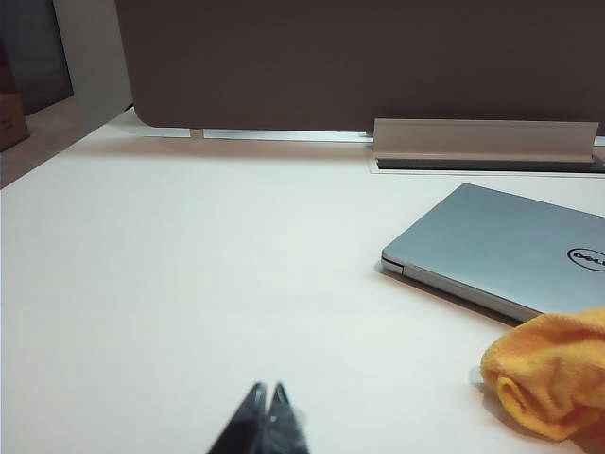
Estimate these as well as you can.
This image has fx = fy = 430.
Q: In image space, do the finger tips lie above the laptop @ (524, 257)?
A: No.
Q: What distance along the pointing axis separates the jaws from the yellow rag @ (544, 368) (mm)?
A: The yellow rag @ (544, 368) is 125 mm ahead.
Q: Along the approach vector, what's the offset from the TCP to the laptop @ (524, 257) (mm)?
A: Roughly 276 mm ahead of the tips.
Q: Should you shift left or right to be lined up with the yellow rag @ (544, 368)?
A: Easy: right.
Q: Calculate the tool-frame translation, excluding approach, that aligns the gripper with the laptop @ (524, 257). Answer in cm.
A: Move the gripper 20.6 cm right and 14.0 cm down.
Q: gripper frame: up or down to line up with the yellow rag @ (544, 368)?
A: Move the gripper down.
